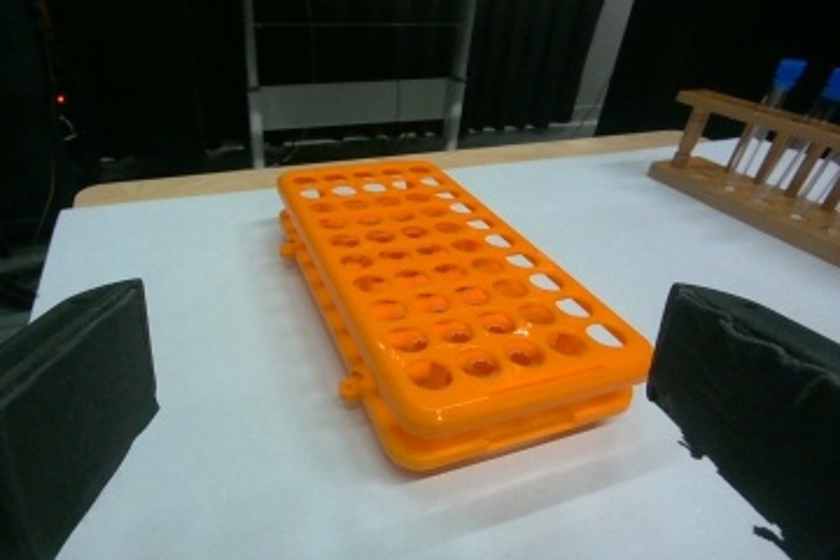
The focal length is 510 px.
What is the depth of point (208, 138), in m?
2.143
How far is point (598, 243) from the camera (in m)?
0.401
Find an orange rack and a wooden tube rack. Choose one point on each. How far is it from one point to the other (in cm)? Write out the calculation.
Orange rack: pixel (495, 358), depth ≈ 21.5 cm
Wooden tube rack: pixel (773, 206), depth ≈ 43.5 cm
Offset in the image plane ≈ 32.0 cm
Depth offset = 43.5 - 21.5 = 22.0 cm
Distance = √(offset in the image plane² + depth offset²) = √(32.0² + 22.0²) = 38.8 cm
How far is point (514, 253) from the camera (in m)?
0.289
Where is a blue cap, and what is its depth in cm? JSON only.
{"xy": [789, 71], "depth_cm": 39.7}
